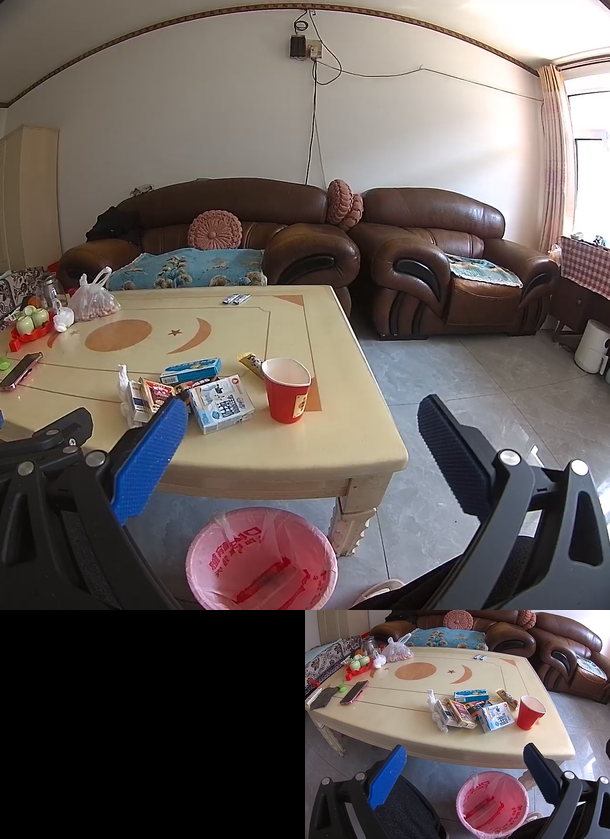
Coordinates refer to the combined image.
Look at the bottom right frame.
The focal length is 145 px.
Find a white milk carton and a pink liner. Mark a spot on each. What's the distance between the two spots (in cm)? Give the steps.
White milk carton: pixel (495, 718), depth ≈ 38.0 cm
Pink liner: pixel (492, 804), depth ≈ 60.2 cm
Gap in the image plane ≈ 46.7 cm
Depth gap = 60.2 - 38.0 = 22.2 cm
Straight-line distance = sqrt(gap in the image plane^2 + depth gap^2) = sqrt(46.7^2 + 22.2^2) = 51.7 cm
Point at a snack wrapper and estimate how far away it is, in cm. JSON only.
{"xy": [507, 696], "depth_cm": 50.0}
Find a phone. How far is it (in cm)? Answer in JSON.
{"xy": [354, 692], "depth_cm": 47.8}
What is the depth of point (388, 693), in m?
0.517
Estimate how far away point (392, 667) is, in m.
0.701
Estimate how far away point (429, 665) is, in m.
0.722
